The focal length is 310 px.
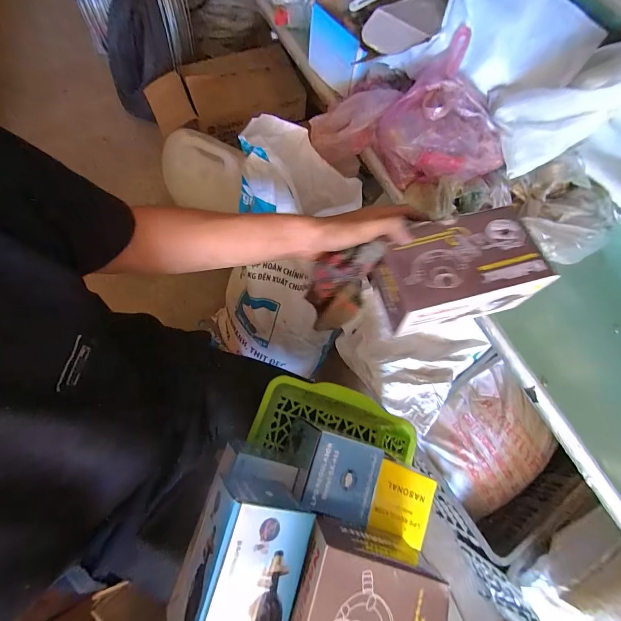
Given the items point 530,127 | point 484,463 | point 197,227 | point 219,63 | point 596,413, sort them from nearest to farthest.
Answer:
point 197,227
point 530,127
point 596,413
point 484,463
point 219,63

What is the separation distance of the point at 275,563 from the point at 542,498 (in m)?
0.842

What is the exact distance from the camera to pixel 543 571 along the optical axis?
2.148 ft

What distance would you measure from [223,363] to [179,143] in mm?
613

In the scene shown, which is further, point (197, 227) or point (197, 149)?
point (197, 149)

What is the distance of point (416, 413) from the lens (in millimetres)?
728

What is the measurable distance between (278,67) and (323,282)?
3.414 feet

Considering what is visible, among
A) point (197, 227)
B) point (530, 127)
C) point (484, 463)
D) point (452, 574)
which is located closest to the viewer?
point (197, 227)

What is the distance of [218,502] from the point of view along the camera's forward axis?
276 millimetres

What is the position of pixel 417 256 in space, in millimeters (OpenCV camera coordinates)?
(122, -62, 355)

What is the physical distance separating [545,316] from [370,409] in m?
0.441

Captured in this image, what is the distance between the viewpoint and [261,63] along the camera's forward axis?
1.061 m

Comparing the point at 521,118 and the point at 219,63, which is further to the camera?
the point at 219,63

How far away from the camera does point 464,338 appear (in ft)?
2.632

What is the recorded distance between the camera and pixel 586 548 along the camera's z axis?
65.2 cm

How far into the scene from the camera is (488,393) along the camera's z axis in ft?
2.922

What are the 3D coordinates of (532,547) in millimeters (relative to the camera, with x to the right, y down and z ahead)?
(494, 527, 694)

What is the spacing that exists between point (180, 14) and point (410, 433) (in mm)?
1611

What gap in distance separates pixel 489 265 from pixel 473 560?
93.0cm

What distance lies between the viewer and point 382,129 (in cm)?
51.8

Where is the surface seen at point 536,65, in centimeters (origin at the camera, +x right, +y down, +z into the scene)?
(34.7, -37.8, 48.1)

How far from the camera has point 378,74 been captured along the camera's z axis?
0.553 m
